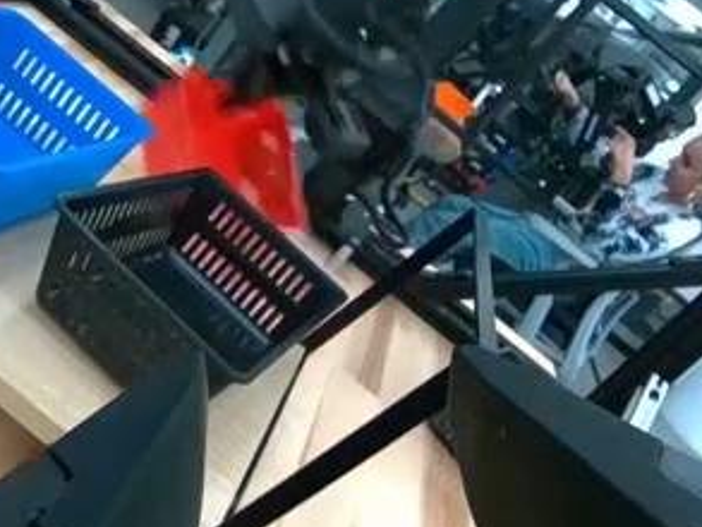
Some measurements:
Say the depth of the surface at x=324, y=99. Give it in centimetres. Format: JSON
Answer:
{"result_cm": 54.8}
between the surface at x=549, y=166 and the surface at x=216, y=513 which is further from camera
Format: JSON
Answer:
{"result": "surface at x=549, y=166"}
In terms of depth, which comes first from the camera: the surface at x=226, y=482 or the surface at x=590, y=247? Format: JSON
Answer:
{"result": "surface at x=226, y=482"}
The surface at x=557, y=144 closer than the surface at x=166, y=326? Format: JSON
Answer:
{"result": false}
